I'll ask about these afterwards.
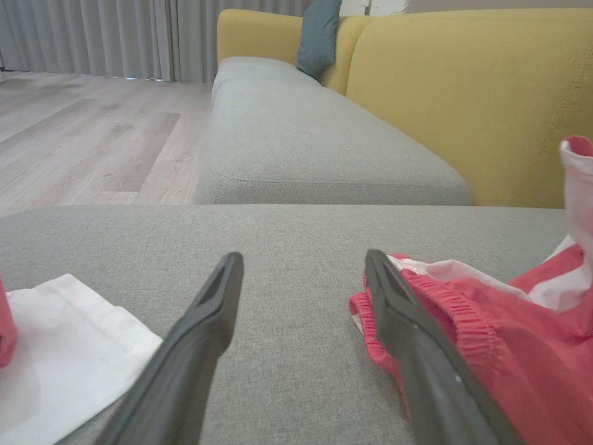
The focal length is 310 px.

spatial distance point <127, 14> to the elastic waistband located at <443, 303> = 383.5 cm
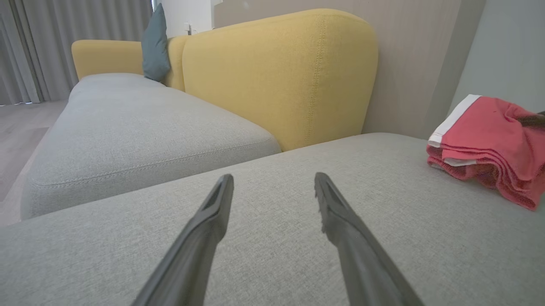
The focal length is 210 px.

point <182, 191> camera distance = 25.7 cm
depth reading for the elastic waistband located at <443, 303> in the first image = 16.6 cm
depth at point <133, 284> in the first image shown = 24.5 cm
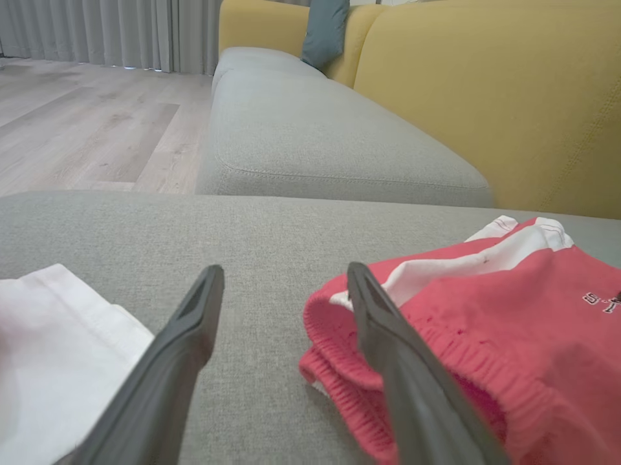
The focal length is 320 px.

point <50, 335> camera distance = 14.6 cm
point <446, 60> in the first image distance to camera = 81.2 cm
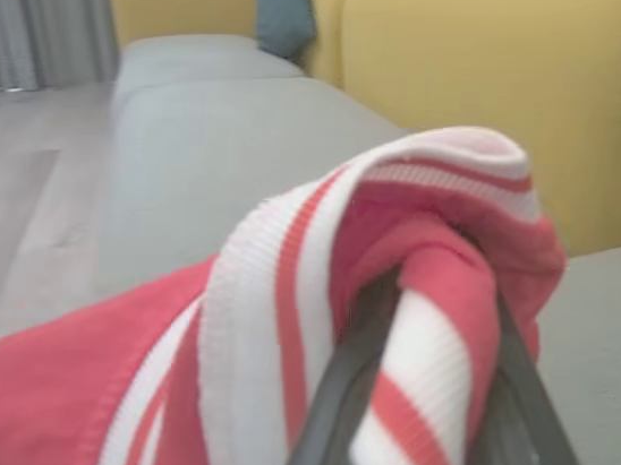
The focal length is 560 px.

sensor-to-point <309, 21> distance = 176.7 cm
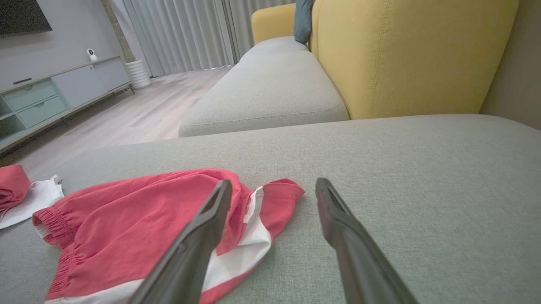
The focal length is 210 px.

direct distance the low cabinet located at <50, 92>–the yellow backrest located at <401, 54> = 271.2 cm
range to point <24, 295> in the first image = 21.1 cm
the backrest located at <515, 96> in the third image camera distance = 65.9 cm
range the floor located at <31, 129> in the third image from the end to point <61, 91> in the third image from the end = 85.3 cm
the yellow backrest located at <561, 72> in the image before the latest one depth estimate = 68.4 cm
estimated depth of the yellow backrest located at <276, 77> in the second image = 62.2 cm
